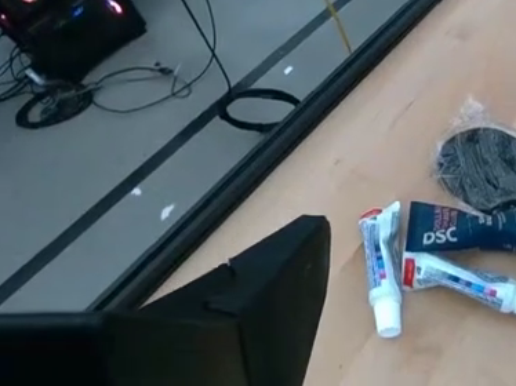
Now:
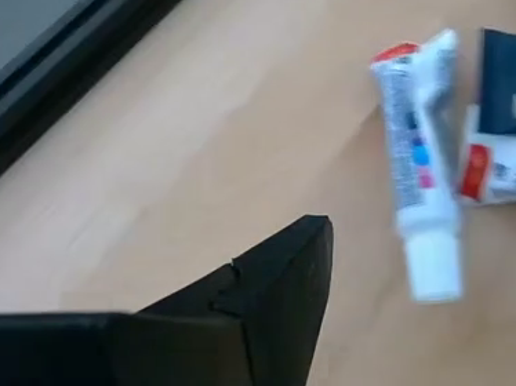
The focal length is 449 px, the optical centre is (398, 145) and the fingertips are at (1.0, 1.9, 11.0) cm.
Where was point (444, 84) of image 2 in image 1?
[394, 229]
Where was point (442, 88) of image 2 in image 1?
[393, 231]
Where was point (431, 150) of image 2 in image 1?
[385, 262]
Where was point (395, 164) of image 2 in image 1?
[368, 269]
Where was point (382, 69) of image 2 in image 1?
[363, 223]
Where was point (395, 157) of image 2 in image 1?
[368, 266]
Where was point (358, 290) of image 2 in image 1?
[351, 336]
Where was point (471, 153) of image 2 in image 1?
[406, 263]
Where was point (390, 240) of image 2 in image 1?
[367, 309]
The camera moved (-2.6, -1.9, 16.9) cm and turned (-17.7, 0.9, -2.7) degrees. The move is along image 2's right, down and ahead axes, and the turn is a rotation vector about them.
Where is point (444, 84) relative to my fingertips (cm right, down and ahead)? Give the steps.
In image 1: (394, 229)
Lens distortion: small
Corrected for the turn = (394, 229) rotated by (17.7, -0.9, 2.7) degrees = (386, 89)
Parallax in x = 386 - 444 = -58 px
Pixels from centre = 386 - 398 = -12 px
Depth = (focal length × move right - pixels from centre × move ahead) / parallax = (449 × (-2.6) - (-12) × 16.9) / (-58) = (-1167.4 - (-202.8)) / (-58) = -964.6 / (-58) = 16.6 cm
Right of the camera = (x - centre x) × depth / focal length = (444 - 398) × 16.6 / 449 = 1.7 cm
Down from the camera = (y - centre y) × depth / focal length = (84 - 145) × 16.6 / 449 = -2.3 cm
From the fingertips = (right, down, depth) - fingertips = (1.7, -2.3, 16.6) - (1.0, 1.9, 11.0) = (0.7, -4.2, 5.6) cm
Between the fingers? no
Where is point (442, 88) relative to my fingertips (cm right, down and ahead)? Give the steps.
In image 1: (393, 231)
Lens distortion: small
Corrected for the turn = (393, 231) rotated by (17.7, -0.9, 2.7) degrees = (385, 91)
Parallax in x = 385 - 442 = -57 px
Pixels from centre = 385 - 398 = -13 px
Depth = (focal length × move right - pixels from centre × move ahead) / parallax = (449 × (-2.6) - (-13) × 16.9) / (-57) = (-1167.4 - (-219.7)) / (-57) = -947.7 / (-57) = 16.6 cm
Right of the camera = (x - centre x) × depth / focal length = (442 - 398) × 16.6 / 449 = 1.6 cm
Down from the camera = (y - centre y) × depth / focal length = (88 - 145) × 16.6 / 449 = -2.1 cm
From the fingertips = (right, down, depth) - fingertips = (1.6, -2.1, 16.6) - (1.0, 1.9, 11.0) = (0.6, -4.0, 5.6) cm
Between the fingers? no
